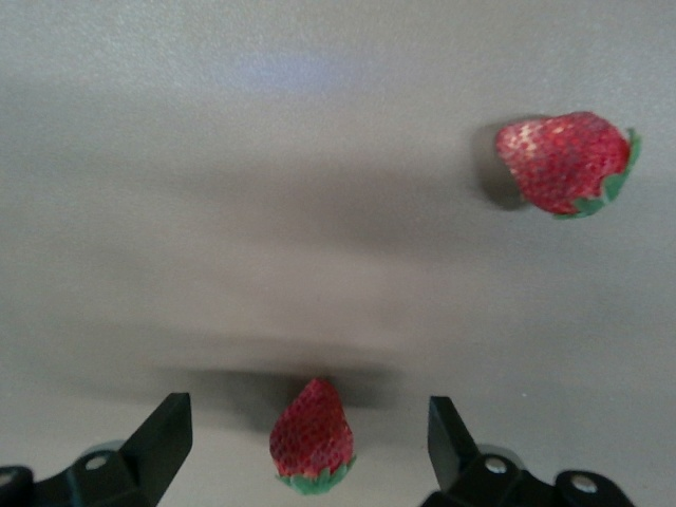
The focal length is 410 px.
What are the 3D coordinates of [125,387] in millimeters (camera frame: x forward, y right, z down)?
(162, -86, 53)

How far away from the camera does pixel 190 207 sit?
13.9 centimetres

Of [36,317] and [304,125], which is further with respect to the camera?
[36,317]

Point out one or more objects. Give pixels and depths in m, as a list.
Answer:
- outer strawberry (565, 161): 0.114 m

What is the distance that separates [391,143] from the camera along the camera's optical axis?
132 mm

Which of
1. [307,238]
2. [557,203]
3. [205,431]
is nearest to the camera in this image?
[557,203]

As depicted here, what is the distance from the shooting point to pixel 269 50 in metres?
0.123

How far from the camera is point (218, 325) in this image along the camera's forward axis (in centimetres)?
15.4

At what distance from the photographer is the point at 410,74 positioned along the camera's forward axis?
0.126 m

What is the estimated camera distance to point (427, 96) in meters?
0.128

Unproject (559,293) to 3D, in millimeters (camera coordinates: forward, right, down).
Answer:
(151, 81, 14)

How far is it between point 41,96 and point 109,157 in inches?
1.02

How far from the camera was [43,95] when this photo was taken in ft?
0.416

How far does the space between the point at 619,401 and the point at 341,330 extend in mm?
120

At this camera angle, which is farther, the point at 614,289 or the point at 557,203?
the point at 614,289

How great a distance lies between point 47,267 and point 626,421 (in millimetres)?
236

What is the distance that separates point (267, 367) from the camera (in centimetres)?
16.0

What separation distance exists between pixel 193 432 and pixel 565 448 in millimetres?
159
